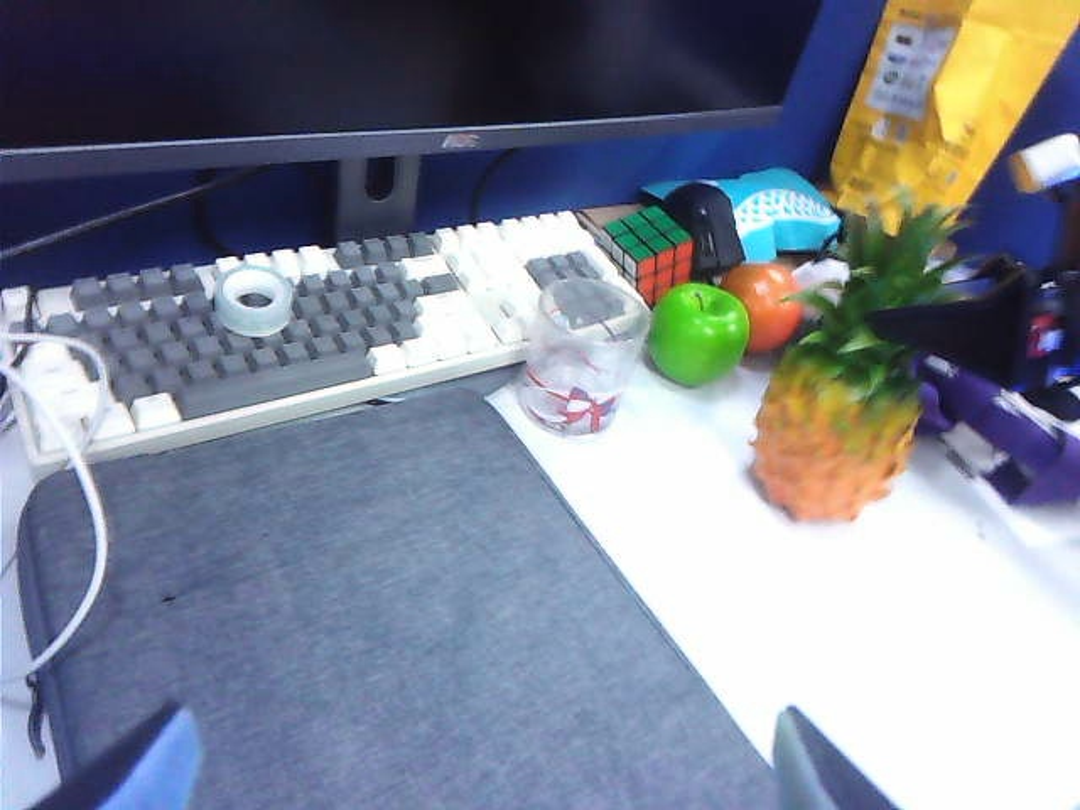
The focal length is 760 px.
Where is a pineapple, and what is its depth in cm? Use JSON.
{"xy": [837, 414], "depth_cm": 48.9}
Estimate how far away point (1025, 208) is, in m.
0.806
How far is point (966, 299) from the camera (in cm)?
43.1
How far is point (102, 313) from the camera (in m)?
0.468
